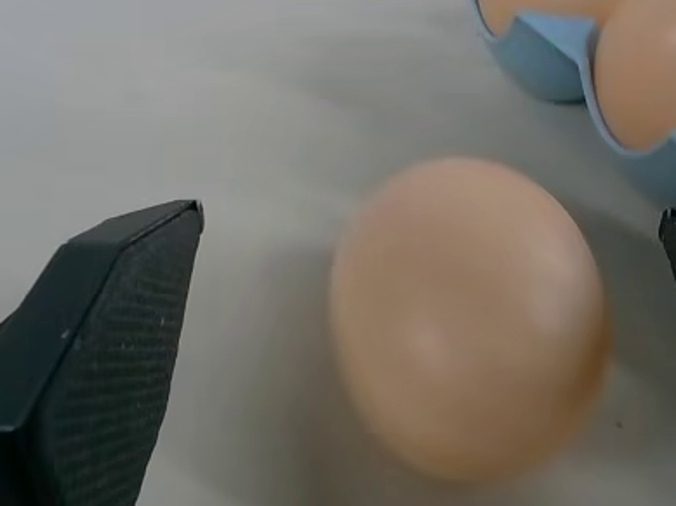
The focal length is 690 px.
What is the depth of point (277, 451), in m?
0.101
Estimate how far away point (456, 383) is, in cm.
8.8
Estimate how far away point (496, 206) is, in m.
0.100
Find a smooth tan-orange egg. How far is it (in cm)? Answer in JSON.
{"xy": [470, 313], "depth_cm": 8.9}
